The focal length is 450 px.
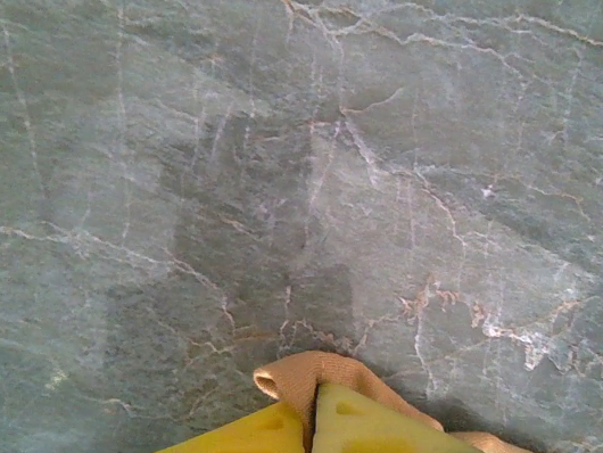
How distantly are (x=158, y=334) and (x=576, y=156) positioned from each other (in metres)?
0.10

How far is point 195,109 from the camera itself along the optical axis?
87 millimetres

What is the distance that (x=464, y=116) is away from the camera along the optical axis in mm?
94

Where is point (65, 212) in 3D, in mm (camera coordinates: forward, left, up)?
(85, 45, 3)

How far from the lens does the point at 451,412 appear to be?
0.334ft

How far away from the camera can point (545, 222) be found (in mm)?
100

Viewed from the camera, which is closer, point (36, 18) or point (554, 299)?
point (36, 18)

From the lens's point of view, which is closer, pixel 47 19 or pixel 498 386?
pixel 47 19

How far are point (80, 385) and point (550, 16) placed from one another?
12.3 centimetres

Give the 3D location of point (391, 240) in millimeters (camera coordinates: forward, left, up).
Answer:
(95, -19, -3)

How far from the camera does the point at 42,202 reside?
84mm

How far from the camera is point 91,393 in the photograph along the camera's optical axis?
9.0cm

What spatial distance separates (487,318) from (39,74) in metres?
0.10

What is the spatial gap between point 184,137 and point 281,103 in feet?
0.07

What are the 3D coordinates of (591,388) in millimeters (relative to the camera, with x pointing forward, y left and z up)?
(107, -71, -40)

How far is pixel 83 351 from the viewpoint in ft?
0.29

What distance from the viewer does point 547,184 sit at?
0.324 ft

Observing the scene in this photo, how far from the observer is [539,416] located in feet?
0.35

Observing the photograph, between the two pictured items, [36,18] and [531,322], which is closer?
[36,18]

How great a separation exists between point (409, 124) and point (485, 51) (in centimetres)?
2.2
